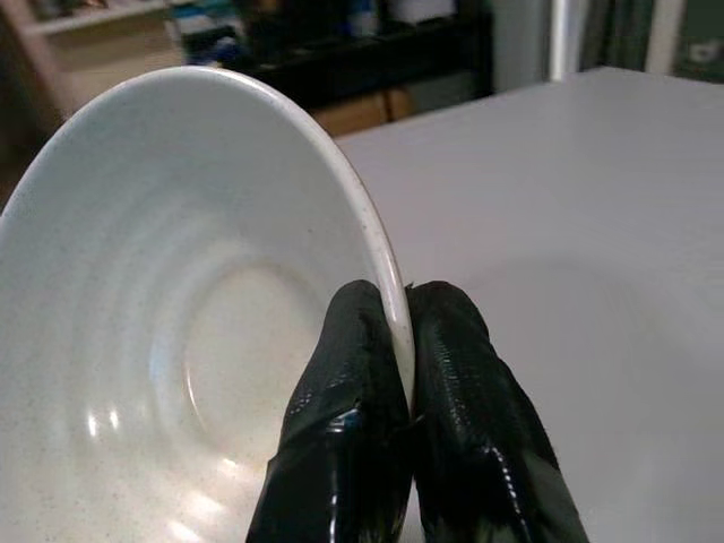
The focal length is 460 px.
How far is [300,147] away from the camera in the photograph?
0.100m

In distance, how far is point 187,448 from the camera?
153 mm

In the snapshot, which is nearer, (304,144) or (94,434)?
(304,144)

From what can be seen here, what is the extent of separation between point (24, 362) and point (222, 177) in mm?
94

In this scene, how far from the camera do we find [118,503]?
0.147m

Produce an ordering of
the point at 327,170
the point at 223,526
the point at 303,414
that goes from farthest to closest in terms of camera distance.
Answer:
the point at 223,526
the point at 327,170
the point at 303,414

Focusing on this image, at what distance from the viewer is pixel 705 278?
30.0cm

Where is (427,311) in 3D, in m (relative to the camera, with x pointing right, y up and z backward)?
(0.011, -0.008, -0.078)

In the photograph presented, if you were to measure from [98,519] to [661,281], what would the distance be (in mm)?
335

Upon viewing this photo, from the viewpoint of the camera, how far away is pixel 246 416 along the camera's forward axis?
0.481 feet

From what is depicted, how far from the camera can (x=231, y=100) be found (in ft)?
0.350

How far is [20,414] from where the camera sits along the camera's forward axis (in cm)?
15.0

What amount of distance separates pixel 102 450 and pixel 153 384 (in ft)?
0.086

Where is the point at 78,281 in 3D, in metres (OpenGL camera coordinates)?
(-0.098, -0.005, -0.157)

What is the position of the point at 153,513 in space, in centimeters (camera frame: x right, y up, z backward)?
(-6.7, -7.9, -14.6)

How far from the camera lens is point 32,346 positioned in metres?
0.154

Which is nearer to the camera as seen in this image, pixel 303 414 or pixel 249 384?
pixel 303 414

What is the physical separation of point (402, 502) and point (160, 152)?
0.119 meters

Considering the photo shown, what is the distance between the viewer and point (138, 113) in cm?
12.5

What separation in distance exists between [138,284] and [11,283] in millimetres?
37

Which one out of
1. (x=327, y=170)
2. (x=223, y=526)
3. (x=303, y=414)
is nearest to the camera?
(x=303, y=414)
